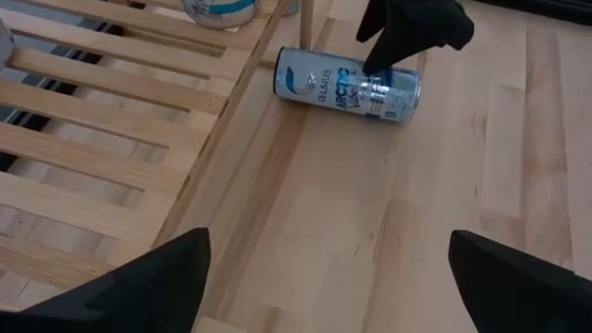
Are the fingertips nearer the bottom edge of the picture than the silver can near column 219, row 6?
yes

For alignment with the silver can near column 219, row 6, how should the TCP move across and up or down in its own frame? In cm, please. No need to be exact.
6 left and 9 up

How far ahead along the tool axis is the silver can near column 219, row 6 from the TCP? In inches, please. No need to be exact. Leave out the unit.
6

